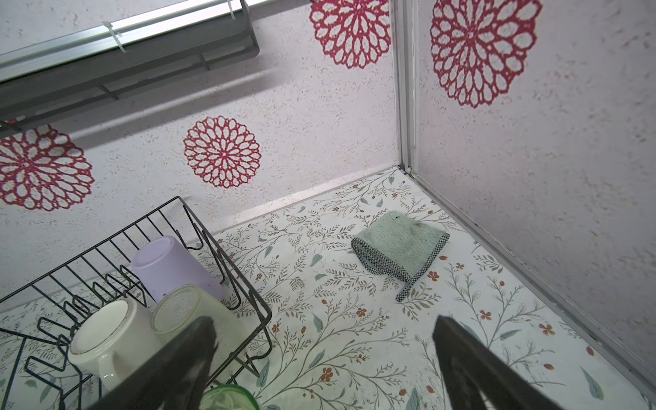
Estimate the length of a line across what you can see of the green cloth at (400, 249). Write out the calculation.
Physical span ≈ 12.5 cm
Edges: (370, 226), (426, 270)
Span in pixels = √((426 − 370)² + (270 − 226)²) = 71 px
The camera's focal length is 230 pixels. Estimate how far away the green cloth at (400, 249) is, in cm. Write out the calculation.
Depth = focal length × physical span / span in pixels = 230 × 12.5 / 71 = 40.5 cm
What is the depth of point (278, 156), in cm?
59.1
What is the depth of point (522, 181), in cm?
35.7
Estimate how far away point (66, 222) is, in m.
0.54
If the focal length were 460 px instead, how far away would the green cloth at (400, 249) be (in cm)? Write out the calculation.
Depth = focal length × physical span / span in pixels = 460 × 12.5 / 71 = 81.0 cm
